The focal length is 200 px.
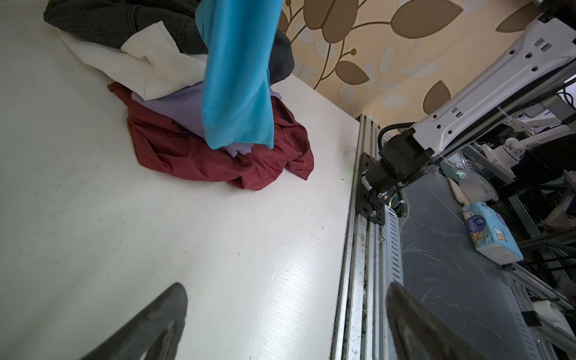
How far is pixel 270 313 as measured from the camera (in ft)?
0.838

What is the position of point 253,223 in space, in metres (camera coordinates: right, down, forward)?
(-0.052, 0.064, 0.311)

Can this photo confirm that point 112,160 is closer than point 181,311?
No

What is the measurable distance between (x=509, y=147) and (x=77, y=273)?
1.608 meters

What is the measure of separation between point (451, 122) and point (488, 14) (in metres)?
0.366

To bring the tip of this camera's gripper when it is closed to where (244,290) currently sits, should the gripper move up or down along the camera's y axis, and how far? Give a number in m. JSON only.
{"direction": "down", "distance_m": 0.082}

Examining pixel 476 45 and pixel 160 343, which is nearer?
pixel 160 343

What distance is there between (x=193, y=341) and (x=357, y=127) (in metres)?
0.612

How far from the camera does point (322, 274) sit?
316mm

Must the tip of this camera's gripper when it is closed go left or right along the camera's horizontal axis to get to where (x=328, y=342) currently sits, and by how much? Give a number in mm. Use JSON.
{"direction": "right", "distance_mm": 56}

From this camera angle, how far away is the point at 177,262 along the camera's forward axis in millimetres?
242

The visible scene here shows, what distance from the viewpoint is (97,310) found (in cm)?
19.3

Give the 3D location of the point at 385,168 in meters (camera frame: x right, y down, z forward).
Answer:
(0.210, -0.021, 0.430)

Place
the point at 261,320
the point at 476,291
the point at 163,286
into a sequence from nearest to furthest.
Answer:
1. the point at 163,286
2. the point at 261,320
3. the point at 476,291

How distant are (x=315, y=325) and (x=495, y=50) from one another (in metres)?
0.726

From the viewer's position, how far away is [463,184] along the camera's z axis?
2.298 ft

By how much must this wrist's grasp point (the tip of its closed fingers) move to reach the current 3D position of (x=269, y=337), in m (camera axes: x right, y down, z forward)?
(-0.021, 0.127, 0.147)

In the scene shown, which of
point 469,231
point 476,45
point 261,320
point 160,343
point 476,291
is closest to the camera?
point 160,343

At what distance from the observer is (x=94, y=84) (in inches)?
12.44

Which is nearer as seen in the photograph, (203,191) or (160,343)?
(160,343)

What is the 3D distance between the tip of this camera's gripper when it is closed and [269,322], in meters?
0.195

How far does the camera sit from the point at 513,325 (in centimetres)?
45.0

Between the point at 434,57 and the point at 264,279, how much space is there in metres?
0.679

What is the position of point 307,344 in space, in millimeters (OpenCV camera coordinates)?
(25, 197, 255)

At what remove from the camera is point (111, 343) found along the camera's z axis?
0.060 metres

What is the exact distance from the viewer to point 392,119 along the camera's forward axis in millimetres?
689

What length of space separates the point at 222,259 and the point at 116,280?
0.352ft
